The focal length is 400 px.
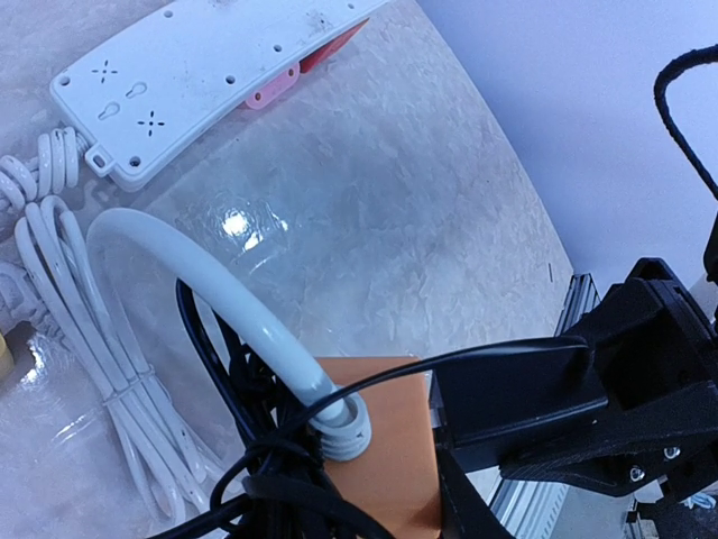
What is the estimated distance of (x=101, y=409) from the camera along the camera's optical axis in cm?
16.8

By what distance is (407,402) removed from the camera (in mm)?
87

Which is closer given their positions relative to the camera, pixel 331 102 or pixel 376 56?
pixel 331 102

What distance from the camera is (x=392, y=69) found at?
427 millimetres

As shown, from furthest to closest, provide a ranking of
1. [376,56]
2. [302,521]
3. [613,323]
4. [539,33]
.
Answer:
[539,33], [376,56], [613,323], [302,521]

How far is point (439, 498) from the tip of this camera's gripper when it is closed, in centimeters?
2.9

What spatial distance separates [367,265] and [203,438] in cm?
18.1

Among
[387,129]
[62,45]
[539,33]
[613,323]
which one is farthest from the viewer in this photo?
[539,33]

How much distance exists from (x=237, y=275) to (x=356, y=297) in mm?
96

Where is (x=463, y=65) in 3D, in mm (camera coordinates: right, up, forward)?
(180, 355, 611)

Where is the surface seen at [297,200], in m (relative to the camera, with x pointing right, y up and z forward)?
(-0.046, 0.052, 0.289)

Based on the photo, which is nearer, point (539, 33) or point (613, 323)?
point (613, 323)

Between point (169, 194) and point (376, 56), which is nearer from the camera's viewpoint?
point (169, 194)

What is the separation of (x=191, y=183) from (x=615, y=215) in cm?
66.5

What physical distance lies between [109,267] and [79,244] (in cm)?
4.3

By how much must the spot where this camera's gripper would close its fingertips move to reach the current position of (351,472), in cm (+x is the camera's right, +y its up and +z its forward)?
(-0.3, 0.9, -1.9)

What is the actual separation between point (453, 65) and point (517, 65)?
12.2 cm

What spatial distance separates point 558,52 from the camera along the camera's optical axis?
52.3 cm

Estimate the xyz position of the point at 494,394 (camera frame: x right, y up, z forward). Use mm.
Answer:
(36, -34, 100)

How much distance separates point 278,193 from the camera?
0.917 ft

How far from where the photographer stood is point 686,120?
1.469 feet

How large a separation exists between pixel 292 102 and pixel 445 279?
0.216m

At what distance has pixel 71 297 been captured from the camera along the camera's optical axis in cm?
14.0

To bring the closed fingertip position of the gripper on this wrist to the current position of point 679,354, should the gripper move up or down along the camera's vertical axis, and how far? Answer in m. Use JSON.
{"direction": "up", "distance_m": 0.020}

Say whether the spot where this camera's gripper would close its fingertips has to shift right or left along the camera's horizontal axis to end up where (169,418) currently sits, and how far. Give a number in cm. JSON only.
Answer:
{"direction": "left", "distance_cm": 8.7}

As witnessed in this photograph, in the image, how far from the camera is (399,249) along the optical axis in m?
0.348

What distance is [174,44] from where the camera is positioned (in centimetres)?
18.1
